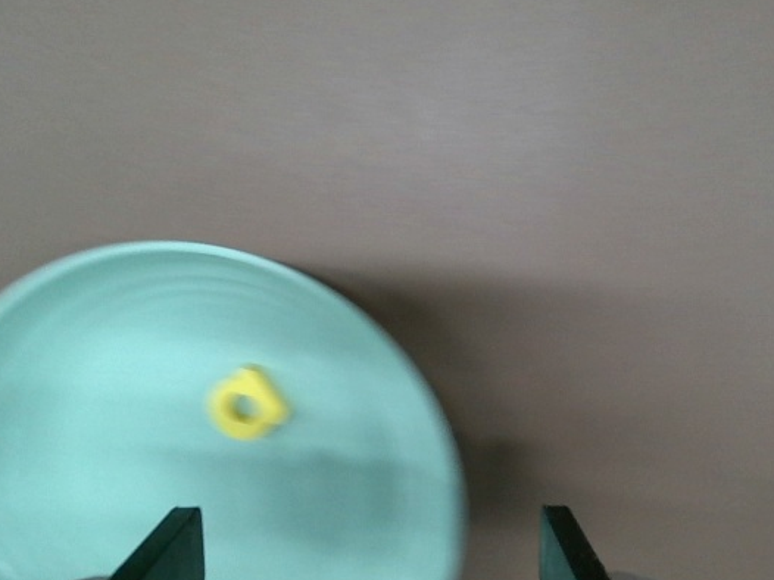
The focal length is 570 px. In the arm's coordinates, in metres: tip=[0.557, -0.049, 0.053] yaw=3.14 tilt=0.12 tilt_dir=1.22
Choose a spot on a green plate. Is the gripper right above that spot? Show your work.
Green plate: at (75, 429)
Going straight down, the gripper lands at: (387, 439)
Gap right in the picture ≈ -0.121 m
Gap up in the picture ≈ 0.005 m
Picture right, in the arm's axes = (cos(yaw), sin(yaw)) = (cos(3.14), sin(3.14)) = (-1.000, 0.002)
Picture up, in the arm's axes = (-sin(yaw), cos(yaw)) = (-0.002, -1.000)
Move = gap right · picture right + gap up · picture up = -0.121 · (-1.000, 0.002) + 0.005 · (-0.002, -1.000) = (0.121, -0.005) m
New position = tip + move = (0.557, -0.049) + (0.121, -0.005) = (0.678, -0.054) m
Length of the move = √(0.121² + (-0.005)²) = 0.121 m
Lined up (within 0.02 m)? 0.121 ≥ 0.02, so no
